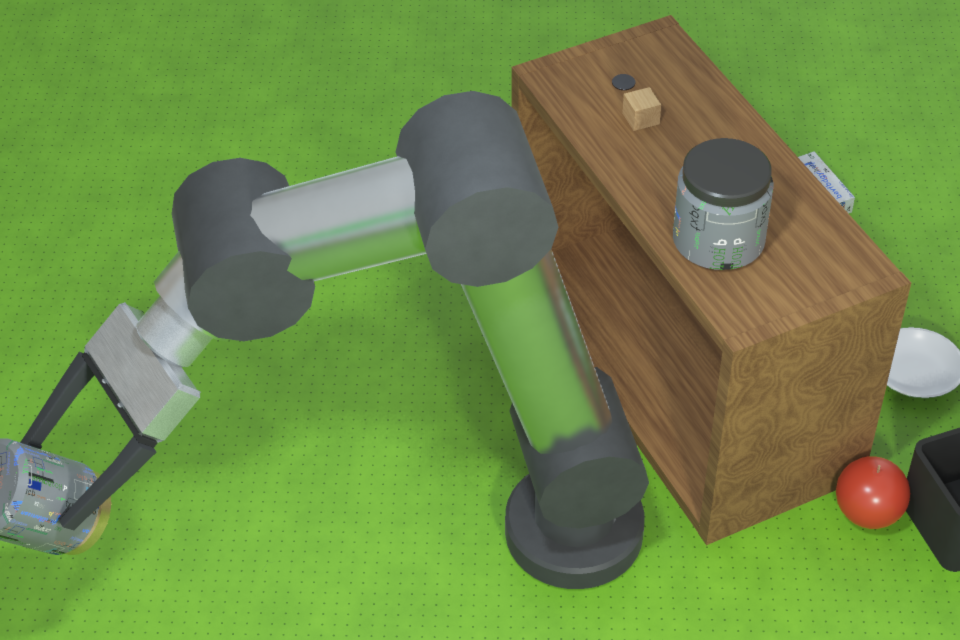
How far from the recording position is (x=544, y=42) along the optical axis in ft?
7.86

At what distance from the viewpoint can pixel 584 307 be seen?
2053 millimetres

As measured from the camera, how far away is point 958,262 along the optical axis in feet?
6.94

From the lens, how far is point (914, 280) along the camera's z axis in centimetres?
209.8

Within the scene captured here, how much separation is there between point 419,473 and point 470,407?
0.10m

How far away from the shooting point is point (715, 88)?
1873 mm

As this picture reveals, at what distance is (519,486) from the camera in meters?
1.86

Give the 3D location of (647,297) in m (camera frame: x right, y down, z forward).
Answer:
(0.191, -0.026, 2.062)

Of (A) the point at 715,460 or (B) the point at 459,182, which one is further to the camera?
(A) the point at 715,460

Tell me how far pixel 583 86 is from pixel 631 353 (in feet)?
1.03

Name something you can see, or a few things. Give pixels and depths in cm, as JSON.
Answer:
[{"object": "jar", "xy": [44, 500], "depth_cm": 157.1}, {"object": "block", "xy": [641, 109], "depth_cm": 181.1}]

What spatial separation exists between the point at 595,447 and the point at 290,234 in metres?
0.38

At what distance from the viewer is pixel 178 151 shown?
226.1 cm

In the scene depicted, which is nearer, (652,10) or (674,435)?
(674,435)

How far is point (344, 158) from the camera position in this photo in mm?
2249

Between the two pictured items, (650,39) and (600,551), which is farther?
(650,39)

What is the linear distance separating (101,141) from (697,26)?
798mm

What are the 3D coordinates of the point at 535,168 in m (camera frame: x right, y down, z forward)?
(0.044, -0.121, 1.445)
